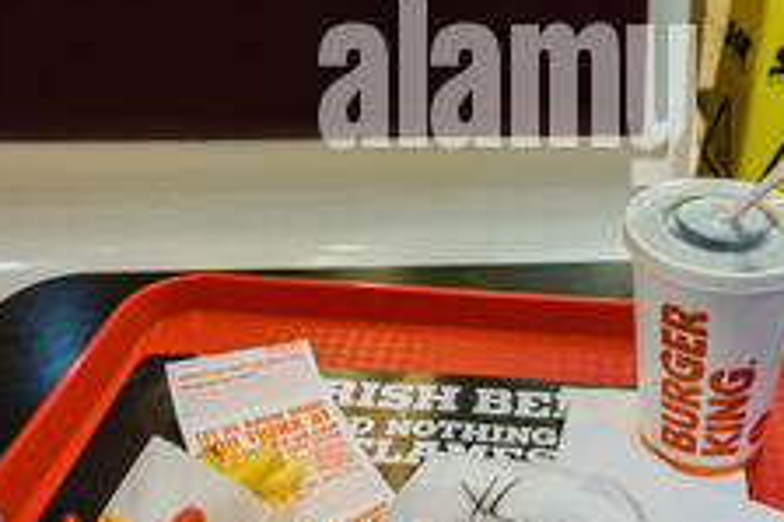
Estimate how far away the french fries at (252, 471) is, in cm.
76.7
